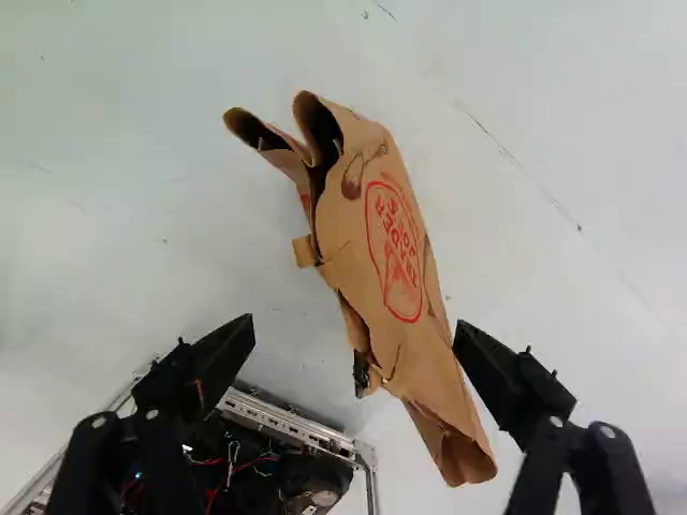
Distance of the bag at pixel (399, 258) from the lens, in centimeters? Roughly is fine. Close to 31 centimeters.
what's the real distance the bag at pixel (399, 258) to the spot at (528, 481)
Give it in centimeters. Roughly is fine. Roughly 24 centimeters.
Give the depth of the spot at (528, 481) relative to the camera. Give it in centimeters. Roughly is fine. Roughly 8 centimeters.
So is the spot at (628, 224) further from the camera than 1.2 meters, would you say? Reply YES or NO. NO.
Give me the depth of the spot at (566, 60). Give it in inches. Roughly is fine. Around 16 inches.
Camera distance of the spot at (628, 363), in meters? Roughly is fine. About 0.61 meters.
